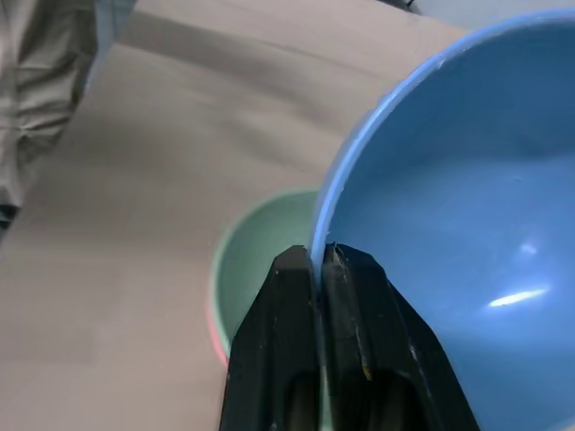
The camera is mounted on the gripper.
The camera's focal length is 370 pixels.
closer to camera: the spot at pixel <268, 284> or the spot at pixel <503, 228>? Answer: the spot at pixel <268, 284>
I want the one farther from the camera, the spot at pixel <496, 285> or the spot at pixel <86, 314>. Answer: the spot at pixel <86, 314>
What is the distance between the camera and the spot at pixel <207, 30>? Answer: 16.9 inches
